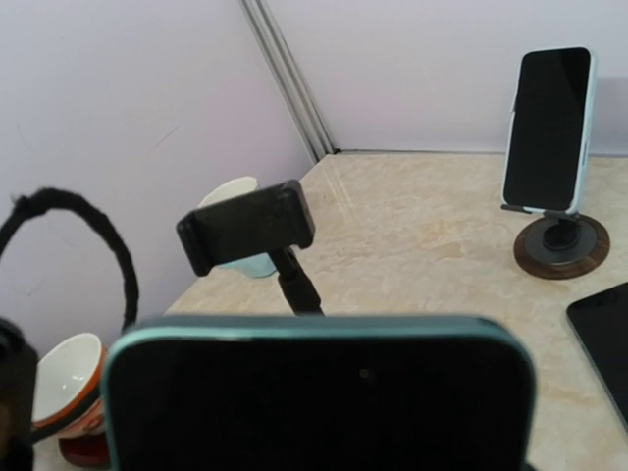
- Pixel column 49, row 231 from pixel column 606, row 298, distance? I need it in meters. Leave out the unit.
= 0.617
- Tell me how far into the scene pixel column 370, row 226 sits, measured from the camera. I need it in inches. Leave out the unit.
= 24.7
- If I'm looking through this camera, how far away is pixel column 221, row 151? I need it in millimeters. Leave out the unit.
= 763
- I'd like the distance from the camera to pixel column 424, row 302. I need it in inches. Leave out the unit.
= 19.0
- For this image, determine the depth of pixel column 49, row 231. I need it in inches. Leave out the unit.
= 23.3
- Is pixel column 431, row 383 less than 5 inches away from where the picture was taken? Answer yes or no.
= Yes.
